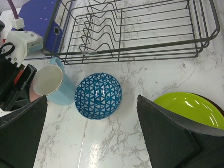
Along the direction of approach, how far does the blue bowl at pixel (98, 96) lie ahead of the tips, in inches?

Around 6.2 inches forward.

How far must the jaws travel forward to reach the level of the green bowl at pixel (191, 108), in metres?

0.085 metres or so.

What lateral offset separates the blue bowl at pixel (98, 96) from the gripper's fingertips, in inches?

0.6 inches to the right, approximately.

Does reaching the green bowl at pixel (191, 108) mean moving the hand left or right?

For the green bowl at pixel (191, 108), it's right.

